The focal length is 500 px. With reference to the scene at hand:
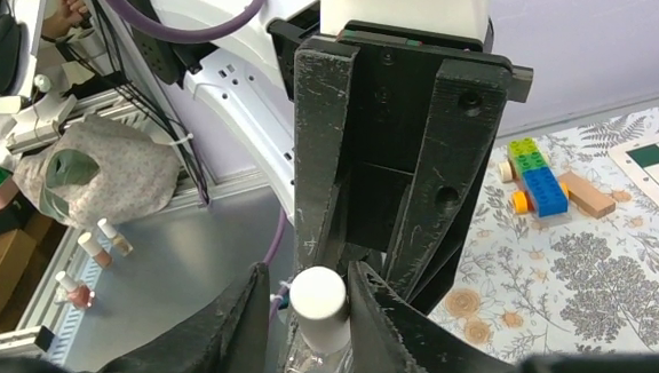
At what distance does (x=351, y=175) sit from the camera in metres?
0.203

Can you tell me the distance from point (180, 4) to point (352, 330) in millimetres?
356

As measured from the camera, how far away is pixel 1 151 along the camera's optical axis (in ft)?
4.302

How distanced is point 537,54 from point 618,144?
179 mm

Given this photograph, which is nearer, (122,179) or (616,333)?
(616,333)

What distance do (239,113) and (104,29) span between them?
0.334 meters

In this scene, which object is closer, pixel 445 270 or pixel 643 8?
pixel 445 270

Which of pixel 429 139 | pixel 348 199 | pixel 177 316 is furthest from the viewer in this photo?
pixel 177 316

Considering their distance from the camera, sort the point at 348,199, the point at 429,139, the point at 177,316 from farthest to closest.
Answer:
the point at 177,316 > the point at 348,199 > the point at 429,139

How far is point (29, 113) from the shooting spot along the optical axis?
123.8cm

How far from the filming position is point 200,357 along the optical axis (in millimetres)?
74

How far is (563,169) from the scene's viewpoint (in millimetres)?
665

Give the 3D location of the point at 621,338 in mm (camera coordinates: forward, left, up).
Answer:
(477, -281, -146)

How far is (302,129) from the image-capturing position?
0.177m

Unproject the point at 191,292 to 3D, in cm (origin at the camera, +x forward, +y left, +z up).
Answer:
(68.9, 19.7, -15.1)

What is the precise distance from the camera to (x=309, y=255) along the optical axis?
0.177 meters

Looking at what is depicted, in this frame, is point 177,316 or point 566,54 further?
point 566,54

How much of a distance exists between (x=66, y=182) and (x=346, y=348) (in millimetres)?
761

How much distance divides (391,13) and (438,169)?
0.189ft

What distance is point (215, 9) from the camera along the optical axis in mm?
377

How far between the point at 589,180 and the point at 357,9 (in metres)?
0.562

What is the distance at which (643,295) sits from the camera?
0.503 m

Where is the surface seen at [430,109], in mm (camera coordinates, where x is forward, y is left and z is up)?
(162, -32, 25)
